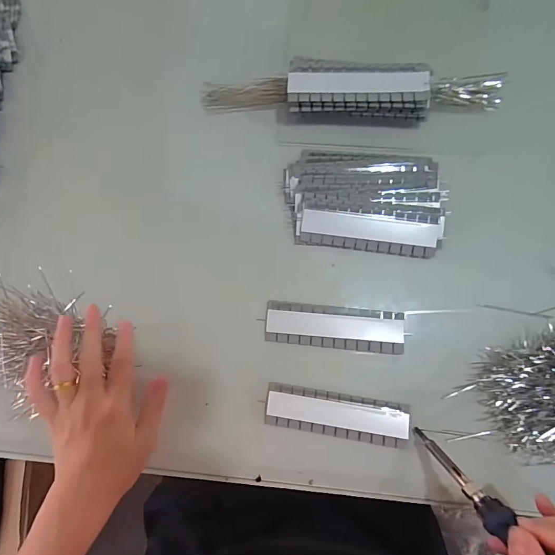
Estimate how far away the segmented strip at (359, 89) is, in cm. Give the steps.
Opposite edges: (286, 85), (431, 92)
Physical size ~ 14.4 cm
Apparent size = sqrt((431 - 286)**2 + (92 - 85)**2) = 145 px
Focal length ~ 380 px
Distance = focal length * physical size / apparent size = 380 * 14.4 / 145 = 37.7 cm
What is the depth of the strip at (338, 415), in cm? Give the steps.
Opposite edges: (265, 401), (411, 428)
Physical size ~ 13.7 cm
Apparent size = sqrt((411 - 265)**2 + (428 - 401)**2) = 148 px
Distance = focal length * physical size / apparent size = 380 * 13.7 / 148 = 35.2 cm
